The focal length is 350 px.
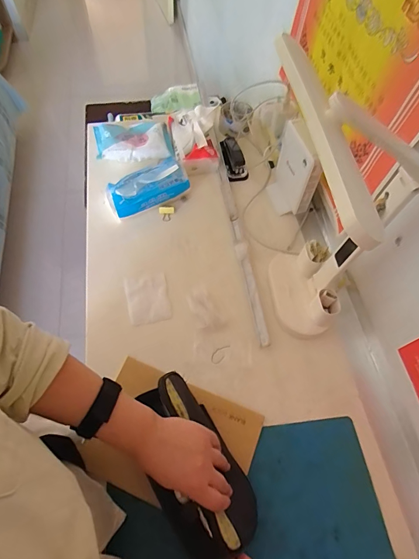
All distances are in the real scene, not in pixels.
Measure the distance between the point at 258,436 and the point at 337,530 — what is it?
0.157m

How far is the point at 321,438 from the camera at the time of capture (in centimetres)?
55.7

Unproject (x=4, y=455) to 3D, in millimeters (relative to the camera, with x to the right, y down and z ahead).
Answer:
(-144, 123, 240)

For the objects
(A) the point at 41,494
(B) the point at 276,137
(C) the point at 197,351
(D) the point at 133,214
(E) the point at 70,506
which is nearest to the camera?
(A) the point at 41,494

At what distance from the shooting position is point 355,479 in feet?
1.745

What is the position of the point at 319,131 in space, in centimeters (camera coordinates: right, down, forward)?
(9.6, -13.1, 31.0)

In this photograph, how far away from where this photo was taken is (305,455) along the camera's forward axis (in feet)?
1.789

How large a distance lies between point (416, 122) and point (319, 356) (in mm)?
381

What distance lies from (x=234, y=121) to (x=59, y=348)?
68.5 cm

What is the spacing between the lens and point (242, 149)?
842 mm

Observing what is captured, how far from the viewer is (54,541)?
0.809 ft

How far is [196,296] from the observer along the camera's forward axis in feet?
2.103

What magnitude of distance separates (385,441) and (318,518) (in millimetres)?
175

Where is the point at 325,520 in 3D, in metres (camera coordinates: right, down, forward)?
(0.163, 0.341, 0.509)

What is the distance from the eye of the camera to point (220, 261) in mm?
692

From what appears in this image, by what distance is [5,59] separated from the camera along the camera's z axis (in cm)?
206.0

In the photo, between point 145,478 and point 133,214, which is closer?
point 145,478

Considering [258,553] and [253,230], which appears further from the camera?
[253,230]

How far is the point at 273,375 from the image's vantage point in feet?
1.934

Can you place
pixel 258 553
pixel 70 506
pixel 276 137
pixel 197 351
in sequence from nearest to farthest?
pixel 70 506, pixel 258 553, pixel 197 351, pixel 276 137

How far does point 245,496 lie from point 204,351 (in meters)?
0.218

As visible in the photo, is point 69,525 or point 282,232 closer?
point 69,525

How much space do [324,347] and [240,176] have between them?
412 mm
